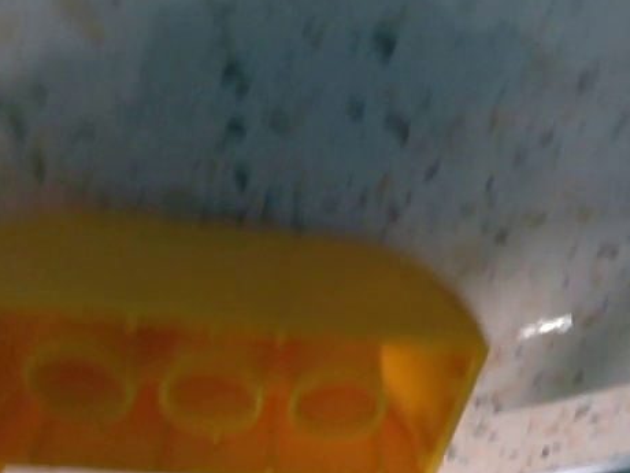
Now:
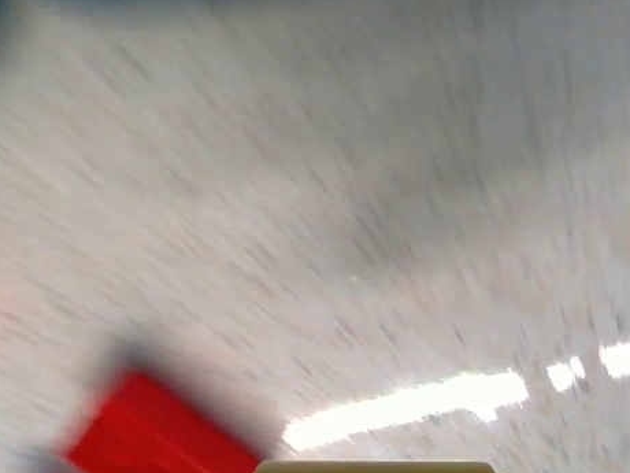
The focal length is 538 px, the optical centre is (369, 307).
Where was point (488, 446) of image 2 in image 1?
out of view
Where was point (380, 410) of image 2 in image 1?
out of view
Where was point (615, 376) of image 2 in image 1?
out of view
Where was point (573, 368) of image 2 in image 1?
out of view
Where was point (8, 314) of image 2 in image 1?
out of view
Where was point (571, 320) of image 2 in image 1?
out of view
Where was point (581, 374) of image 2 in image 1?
out of view
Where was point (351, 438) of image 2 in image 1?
out of view
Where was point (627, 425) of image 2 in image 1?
out of view
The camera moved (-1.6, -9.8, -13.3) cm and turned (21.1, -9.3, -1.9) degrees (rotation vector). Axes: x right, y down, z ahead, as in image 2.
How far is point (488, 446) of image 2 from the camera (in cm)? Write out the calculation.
Match in image 1: out of view, so can't triangulate
Estimated depth ≈ 18.4 cm
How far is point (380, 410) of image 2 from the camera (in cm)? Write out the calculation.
Match in image 1: out of view, so can't triangulate
Estimated depth ≈ 18.4 cm
